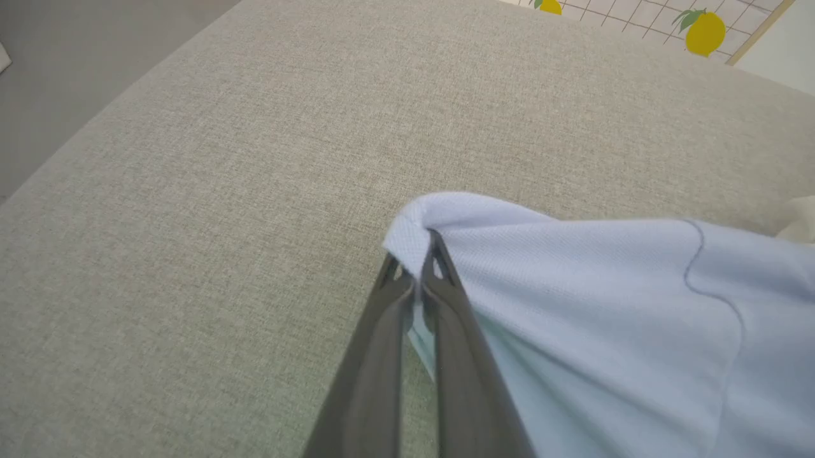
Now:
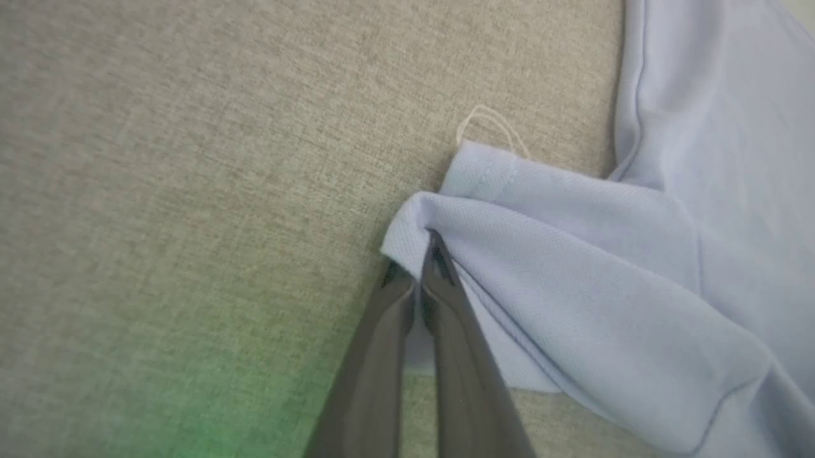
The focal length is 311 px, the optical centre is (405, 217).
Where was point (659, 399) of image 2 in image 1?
out of view
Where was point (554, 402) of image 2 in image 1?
out of view
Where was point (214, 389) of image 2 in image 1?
out of view
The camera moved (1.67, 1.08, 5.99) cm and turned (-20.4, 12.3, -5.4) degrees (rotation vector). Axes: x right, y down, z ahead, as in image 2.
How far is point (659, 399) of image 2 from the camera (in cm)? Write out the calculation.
Match in image 1: out of view, so can't triangulate
Estimated depth: about 11.0 cm
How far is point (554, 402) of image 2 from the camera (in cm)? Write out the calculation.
Match in image 1: out of view, so can't triangulate
Estimated depth: about 10.7 cm
